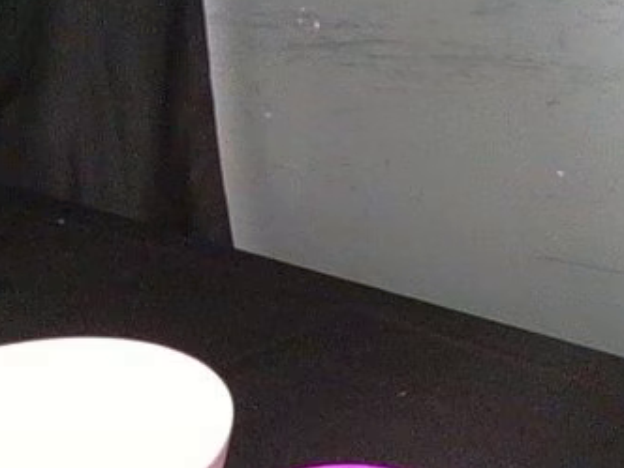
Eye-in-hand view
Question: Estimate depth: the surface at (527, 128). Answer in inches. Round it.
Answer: 30 inches

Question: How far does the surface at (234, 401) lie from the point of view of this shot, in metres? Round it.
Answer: 0.40 metres

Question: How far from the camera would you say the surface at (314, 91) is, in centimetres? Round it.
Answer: 93 centimetres

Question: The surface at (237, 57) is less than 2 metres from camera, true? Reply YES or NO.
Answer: YES

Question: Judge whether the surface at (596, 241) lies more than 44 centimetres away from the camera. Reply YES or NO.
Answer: YES

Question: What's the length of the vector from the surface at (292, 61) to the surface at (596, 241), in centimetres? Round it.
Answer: 43 centimetres

